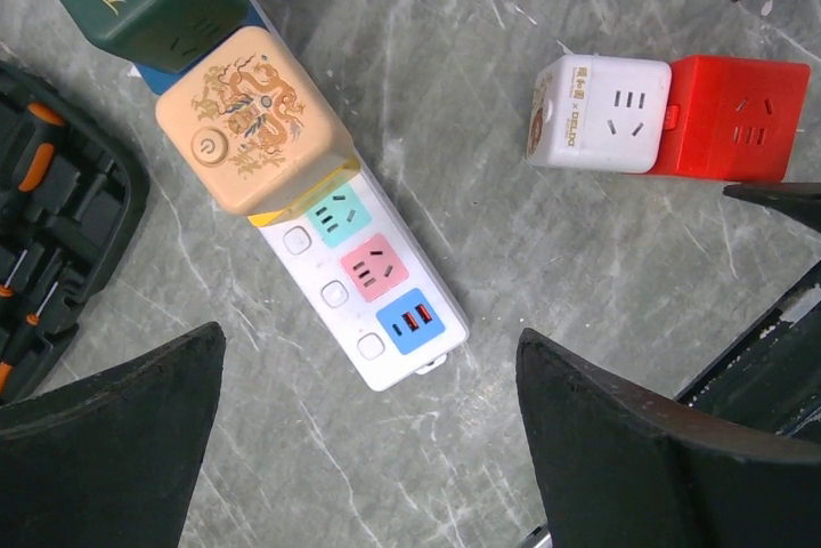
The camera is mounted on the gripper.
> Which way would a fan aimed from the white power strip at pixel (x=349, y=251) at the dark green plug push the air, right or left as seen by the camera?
Left
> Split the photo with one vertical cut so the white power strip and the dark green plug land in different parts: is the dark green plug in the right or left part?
Left
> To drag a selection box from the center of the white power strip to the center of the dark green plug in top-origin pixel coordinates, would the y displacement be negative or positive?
Negative
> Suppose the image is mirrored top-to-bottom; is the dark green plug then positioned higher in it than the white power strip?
No
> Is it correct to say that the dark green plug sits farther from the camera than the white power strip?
No
